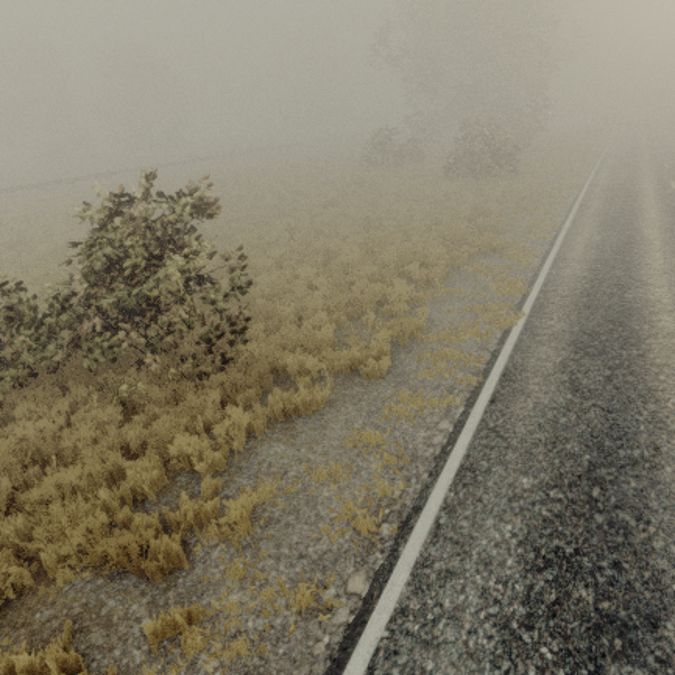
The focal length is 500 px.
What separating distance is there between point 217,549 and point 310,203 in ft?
64.8

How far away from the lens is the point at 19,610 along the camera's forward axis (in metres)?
5.49

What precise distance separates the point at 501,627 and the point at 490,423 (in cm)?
315

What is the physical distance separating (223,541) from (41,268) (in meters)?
13.8

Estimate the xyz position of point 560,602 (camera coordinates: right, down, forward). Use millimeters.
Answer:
(2056, 2413, 4763)

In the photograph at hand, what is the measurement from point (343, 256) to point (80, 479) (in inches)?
389

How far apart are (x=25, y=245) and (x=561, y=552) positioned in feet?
69.8

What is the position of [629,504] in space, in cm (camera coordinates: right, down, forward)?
(327, 184, 570)

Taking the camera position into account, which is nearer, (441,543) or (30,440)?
(441,543)

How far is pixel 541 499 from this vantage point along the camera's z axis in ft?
19.4

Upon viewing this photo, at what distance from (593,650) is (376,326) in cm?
714

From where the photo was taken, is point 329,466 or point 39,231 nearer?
point 329,466

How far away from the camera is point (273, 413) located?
26.8 feet

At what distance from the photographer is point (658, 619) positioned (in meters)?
4.51

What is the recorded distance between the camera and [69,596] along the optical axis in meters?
5.56

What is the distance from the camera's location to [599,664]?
425cm

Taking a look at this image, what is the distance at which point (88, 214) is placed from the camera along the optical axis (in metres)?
8.36

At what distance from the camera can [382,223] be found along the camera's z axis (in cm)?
1911

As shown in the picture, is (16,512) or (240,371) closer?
(16,512)

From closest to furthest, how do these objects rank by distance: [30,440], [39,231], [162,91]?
[30,440] → [39,231] → [162,91]

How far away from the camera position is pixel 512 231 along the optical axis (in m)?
17.6

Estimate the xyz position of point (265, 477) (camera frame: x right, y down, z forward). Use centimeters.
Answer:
(-97, 187, 696)

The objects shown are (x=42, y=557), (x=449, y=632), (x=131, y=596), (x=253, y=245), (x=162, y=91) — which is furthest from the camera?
(x=162, y=91)
